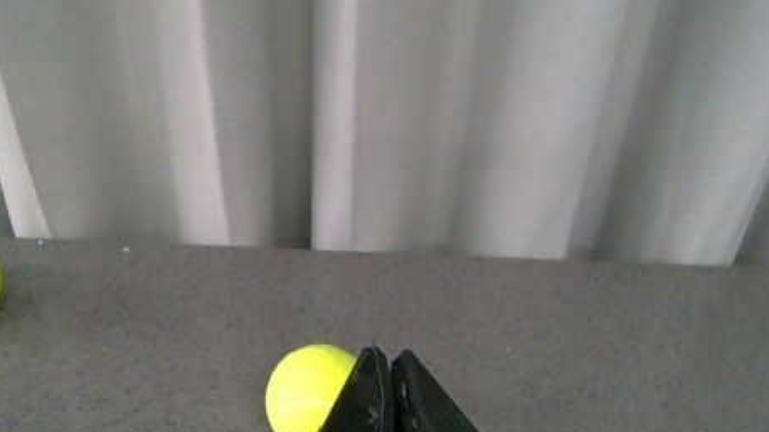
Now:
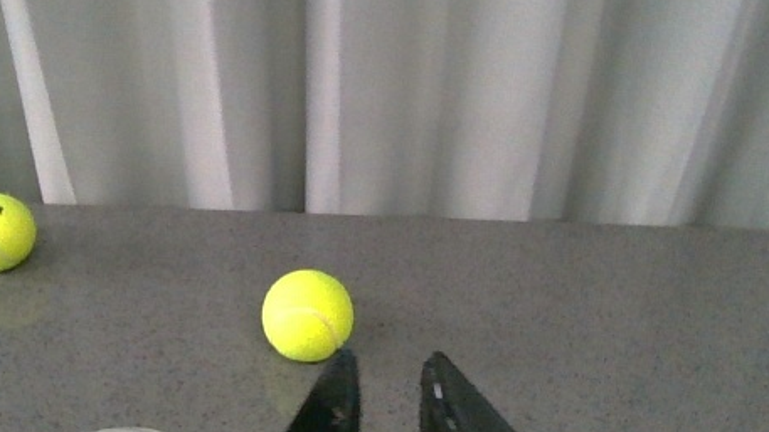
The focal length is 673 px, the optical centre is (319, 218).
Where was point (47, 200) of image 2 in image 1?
[19, 233]
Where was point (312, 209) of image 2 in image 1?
[319, 245]
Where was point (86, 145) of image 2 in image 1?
[60, 173]
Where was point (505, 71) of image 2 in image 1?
[546, 94]
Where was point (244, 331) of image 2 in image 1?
[244, 411]
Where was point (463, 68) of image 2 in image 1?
[496, 88]
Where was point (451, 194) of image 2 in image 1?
[478, 228]
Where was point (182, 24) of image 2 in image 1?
[169, 38]
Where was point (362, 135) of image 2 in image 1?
[378, 164]
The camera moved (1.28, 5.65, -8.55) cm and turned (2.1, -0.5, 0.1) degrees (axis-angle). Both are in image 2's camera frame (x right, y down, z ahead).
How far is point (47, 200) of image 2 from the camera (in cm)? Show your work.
Match in image 1: (19, 233)
Lens distortion: small
Corrected for the turn = (19, 233) rotated by (-2.1, 0.5, -0.1) degrees = (26, 258)
Disparity in y = 258 - 200 = 58 px
Pixels from centre = 258 - 218 = 40 px
Depth = (focal length · move down - pixels from centre · move ahead) / disparity = (673 · 5.65 - 40 · (-8.55)) / 58 = (3802.45 - (-342)) / 58 = 4144.45 / 58 = 71.5 cm
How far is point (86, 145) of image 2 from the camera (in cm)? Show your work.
Match in image 1: (60, 173)
Lens distortion: small
Corrected for the turn = (60, 173) rotated by (-2.1, 0.5, -0.1) degrees = (67, 198)
Disparity in y = 198 - 145 = 53 px
Pixels from centre = 198 - 218 = -20 px
Depth = (focal length · move down - pixels from centre · move ahead) / disparity = (673 · 5.65 - (-20) · (-8.55)) / 53 = (3802.45 - 171) / 53 = 3631.45 / 53 = 68.5 cm
